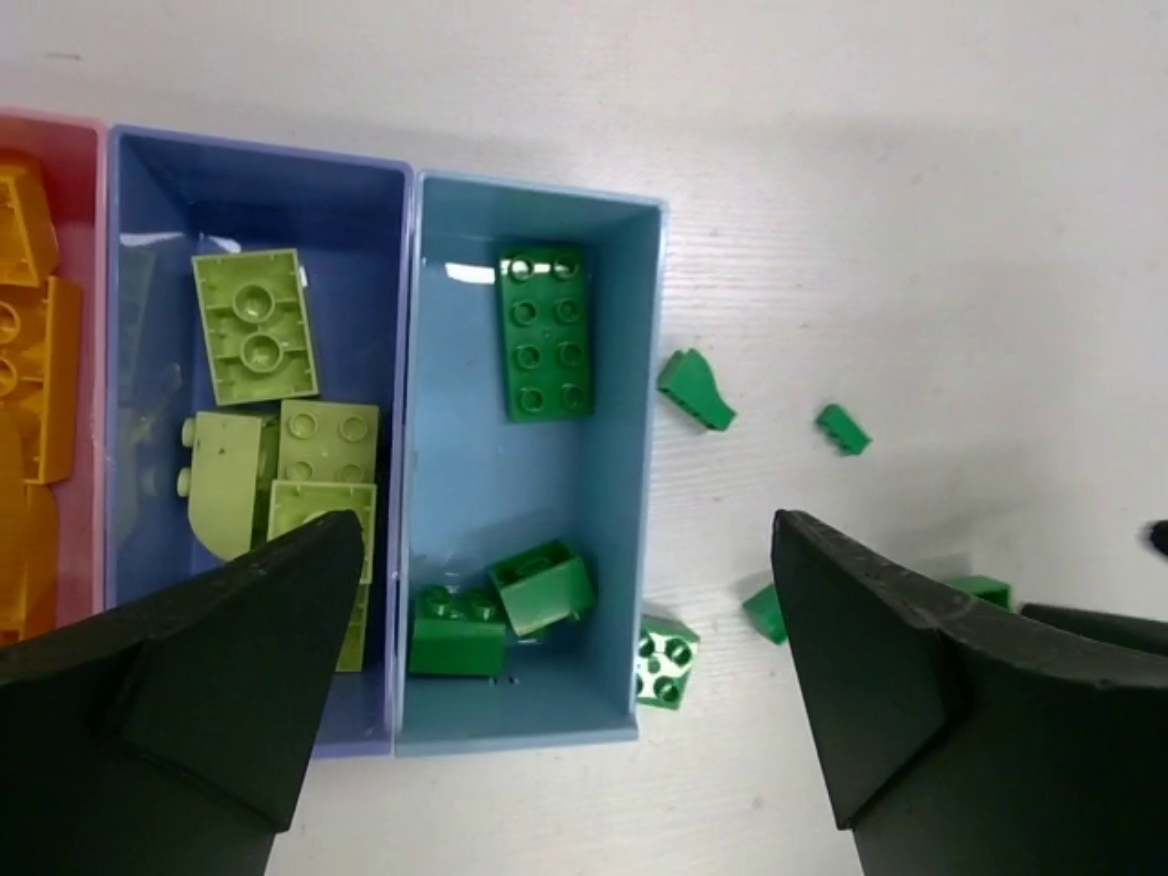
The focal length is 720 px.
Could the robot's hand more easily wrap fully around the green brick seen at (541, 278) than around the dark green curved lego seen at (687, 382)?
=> No
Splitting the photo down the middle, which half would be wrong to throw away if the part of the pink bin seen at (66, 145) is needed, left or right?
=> Left
